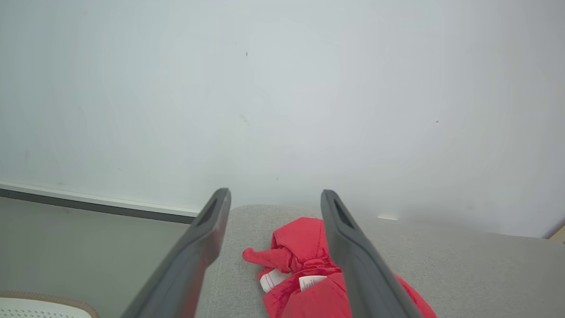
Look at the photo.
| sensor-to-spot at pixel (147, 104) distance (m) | 0.603 |
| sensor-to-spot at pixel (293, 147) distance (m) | 0.658 |
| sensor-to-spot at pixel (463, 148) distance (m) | 0.645 |
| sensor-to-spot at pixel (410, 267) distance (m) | 0.389 |
